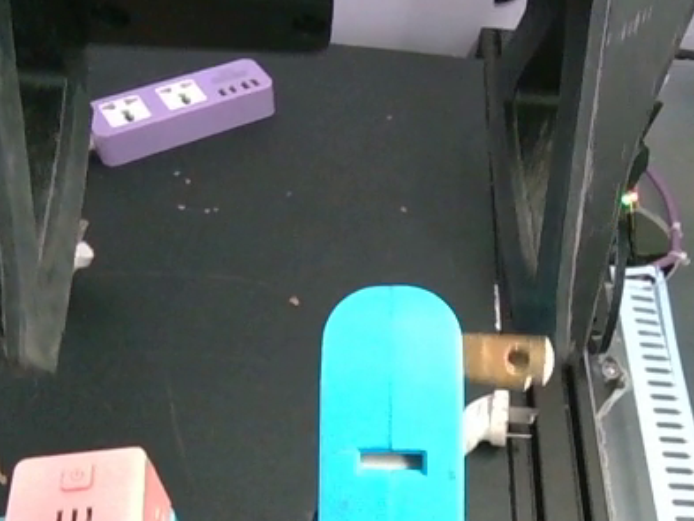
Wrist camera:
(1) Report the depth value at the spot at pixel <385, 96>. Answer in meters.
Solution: Approximately 0.679 m.
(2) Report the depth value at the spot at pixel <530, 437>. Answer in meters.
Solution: Approximately 0.438 m.
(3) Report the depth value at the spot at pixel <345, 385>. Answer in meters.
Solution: Approximately 0.079 m.
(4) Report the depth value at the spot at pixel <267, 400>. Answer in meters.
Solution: Approximately 0.448 m.
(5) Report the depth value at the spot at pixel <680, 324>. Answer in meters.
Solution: Approximately 0.504 m.
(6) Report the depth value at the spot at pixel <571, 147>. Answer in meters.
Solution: Approximately 0.101 m.
